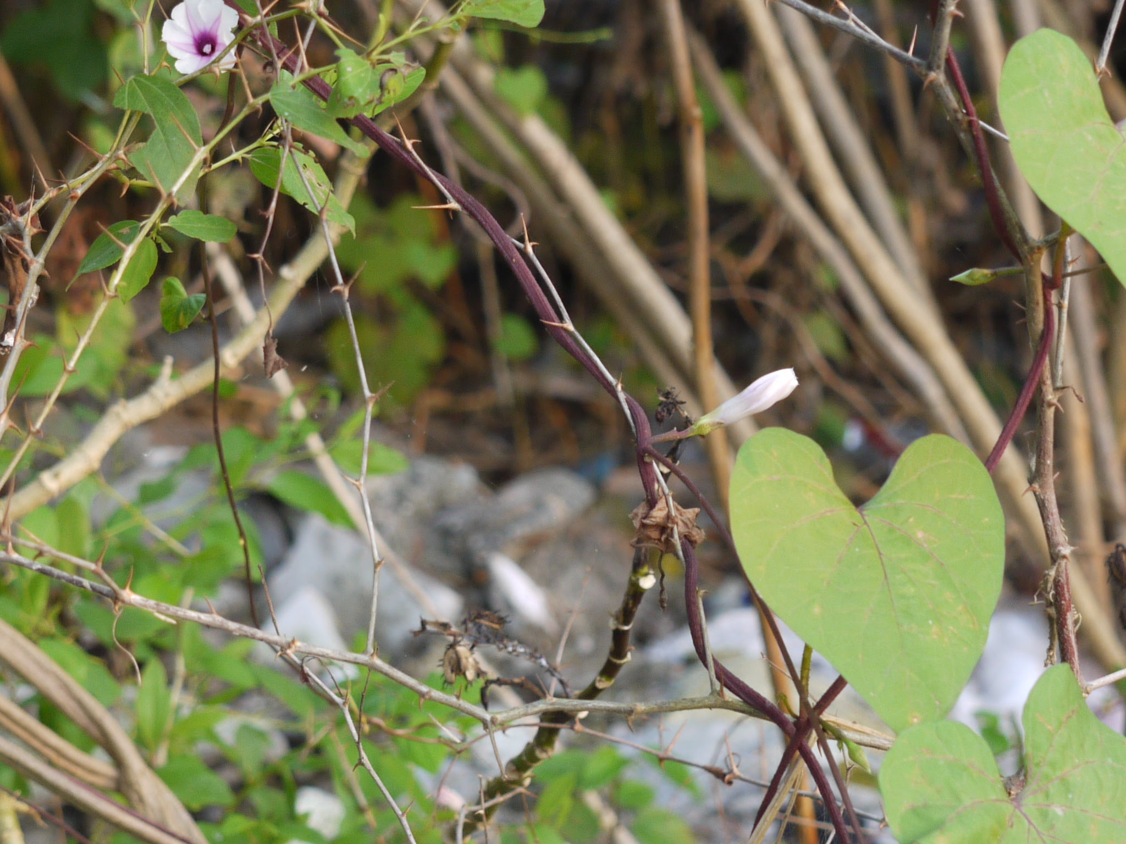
- What would you say the width of the unopened pale pink flower bud is?
- 0.3 inches
- the bare woody stem at pixel [1049, 494] how wide
- 0.3 inches
- How much jaw opening does the green leaf with visible veins at pixel [875, 565] require?
A: 16.7 inches B: 1.6 inches C: 3.6 inches D: 7.7 inches
- C
